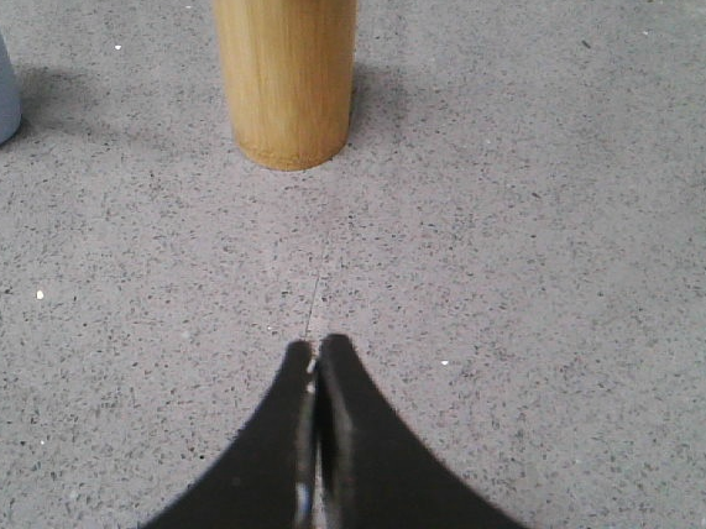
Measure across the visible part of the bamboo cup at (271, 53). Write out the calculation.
Actual size: about 7.6 cm
Endpoints: (220, 53), (353, 53)
Size in pixels = 353 - 220 = 133 px
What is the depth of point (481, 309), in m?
0.326
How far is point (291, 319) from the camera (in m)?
0.323
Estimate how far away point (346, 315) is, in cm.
32.4
